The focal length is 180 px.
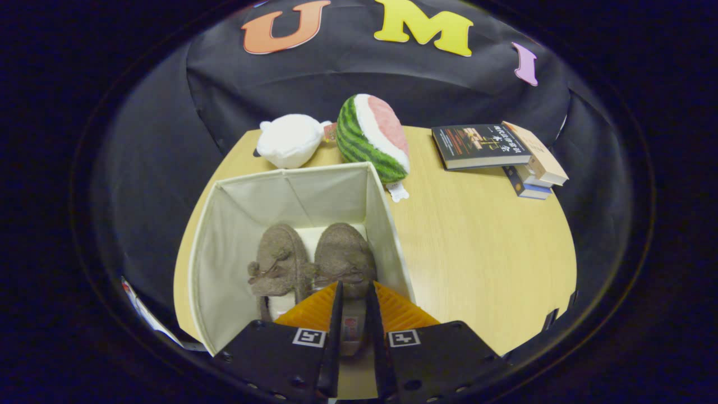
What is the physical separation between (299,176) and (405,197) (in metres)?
0.239

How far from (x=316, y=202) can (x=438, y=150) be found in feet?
1.348

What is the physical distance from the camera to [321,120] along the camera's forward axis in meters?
0.615

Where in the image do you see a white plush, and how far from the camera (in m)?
(289, 141), 0.336 m

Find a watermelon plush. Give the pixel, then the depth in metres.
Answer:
(373, 137), 0.297 metres

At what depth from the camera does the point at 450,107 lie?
54.3cm

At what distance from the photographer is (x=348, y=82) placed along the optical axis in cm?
47.9

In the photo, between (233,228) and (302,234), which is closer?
(233,228)

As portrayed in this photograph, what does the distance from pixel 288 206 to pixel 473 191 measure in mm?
405

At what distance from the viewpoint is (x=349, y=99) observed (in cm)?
36.4

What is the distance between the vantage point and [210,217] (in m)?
0.157

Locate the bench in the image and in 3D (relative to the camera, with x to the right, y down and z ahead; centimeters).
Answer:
(482, 247), at (23.5, 9.6, 29.4)

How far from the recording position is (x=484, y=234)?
31.3cm

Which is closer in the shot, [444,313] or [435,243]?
[444,313]

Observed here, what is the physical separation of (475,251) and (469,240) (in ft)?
0.091

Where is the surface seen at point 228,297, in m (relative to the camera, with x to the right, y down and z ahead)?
(-0.171, 0.133, 0.146)

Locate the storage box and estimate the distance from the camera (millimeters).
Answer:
(224, 269), 162 millimeters

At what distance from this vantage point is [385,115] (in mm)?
333

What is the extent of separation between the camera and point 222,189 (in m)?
0.184

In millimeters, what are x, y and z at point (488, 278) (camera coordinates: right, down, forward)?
(235, 157, 252)

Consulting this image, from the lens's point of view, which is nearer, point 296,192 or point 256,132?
point 296,192
